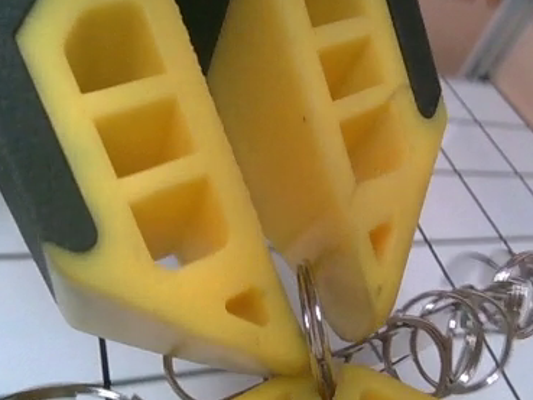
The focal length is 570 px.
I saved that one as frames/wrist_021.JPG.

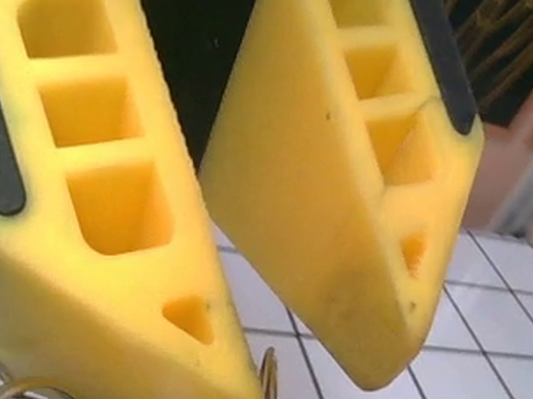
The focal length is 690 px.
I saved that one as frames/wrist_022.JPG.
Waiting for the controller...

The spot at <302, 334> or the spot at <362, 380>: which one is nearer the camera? spot at <362, 380>
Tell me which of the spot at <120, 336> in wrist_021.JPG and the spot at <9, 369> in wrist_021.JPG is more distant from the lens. spot at <9, 369> in wrist_021.JPG
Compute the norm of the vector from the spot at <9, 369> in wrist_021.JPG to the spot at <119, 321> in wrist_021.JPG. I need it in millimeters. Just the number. 302
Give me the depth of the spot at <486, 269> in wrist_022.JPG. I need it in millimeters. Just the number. 785
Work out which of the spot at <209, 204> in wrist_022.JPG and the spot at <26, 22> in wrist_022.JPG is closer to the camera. spot at <26, 22> in wrist_022.JPG
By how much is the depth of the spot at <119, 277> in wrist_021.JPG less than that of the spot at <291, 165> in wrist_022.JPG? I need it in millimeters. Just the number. 37
